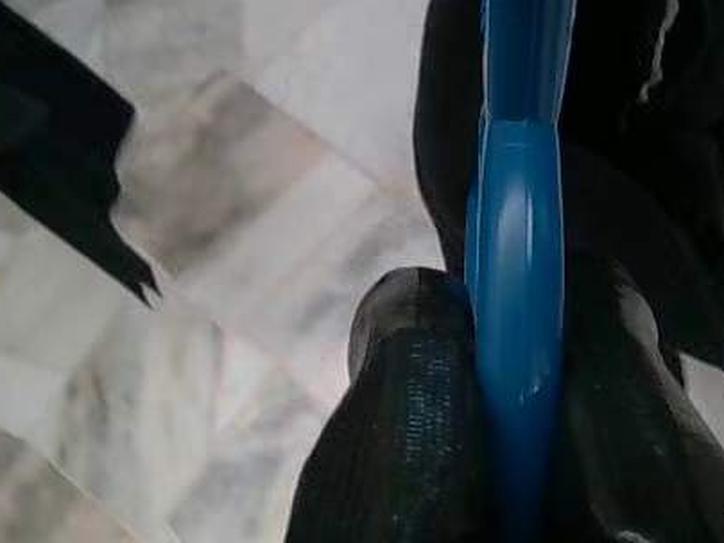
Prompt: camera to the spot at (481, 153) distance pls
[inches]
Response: About 3.5 in.

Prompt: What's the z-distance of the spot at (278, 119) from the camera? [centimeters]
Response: Estimated at 108.0 cm.

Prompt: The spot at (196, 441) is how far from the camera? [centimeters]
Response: Roughly 98.8 cm from the viewpoint.

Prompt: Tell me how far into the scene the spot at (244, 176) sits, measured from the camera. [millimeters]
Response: Close to 1080 mm.

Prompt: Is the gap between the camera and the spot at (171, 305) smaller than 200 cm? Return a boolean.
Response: true

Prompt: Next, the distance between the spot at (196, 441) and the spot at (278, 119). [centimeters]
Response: 46.8 cm

